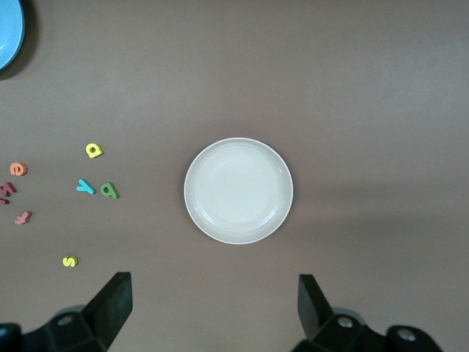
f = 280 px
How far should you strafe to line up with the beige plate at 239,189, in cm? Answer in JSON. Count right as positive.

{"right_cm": 2.0}

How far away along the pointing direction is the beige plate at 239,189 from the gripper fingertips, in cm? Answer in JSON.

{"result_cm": 37.3}

